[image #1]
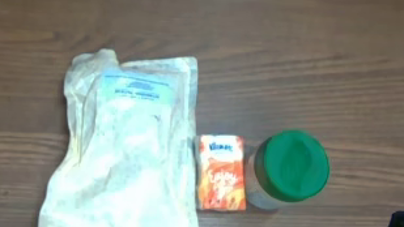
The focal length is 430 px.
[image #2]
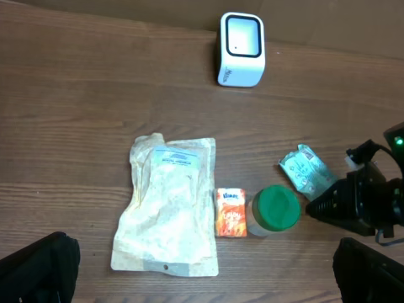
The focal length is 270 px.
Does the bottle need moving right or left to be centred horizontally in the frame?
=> left
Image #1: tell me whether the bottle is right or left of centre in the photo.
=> right
